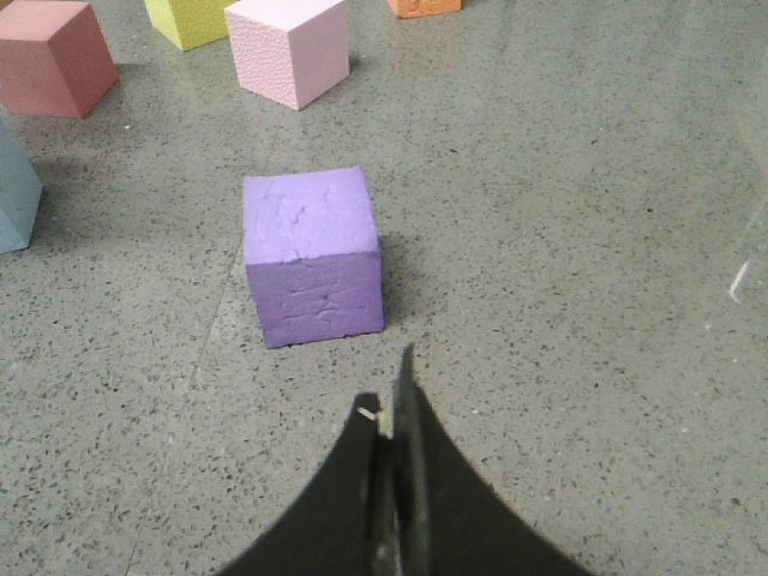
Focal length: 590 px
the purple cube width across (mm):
58
